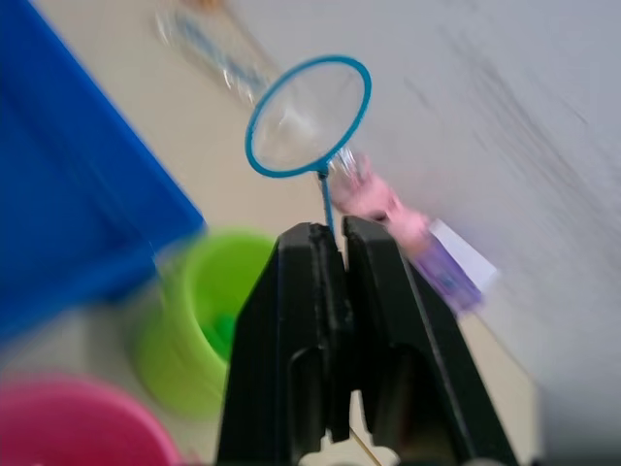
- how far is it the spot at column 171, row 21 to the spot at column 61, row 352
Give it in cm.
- Just about 48.0 cm.
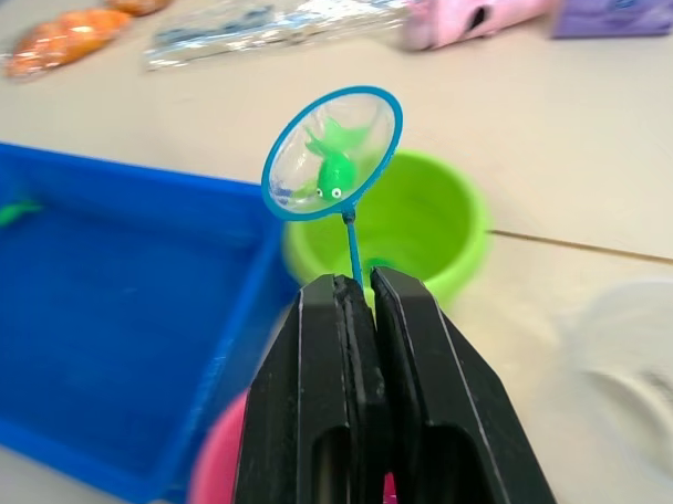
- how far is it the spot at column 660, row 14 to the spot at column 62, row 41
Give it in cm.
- Just about 67.0 cm.
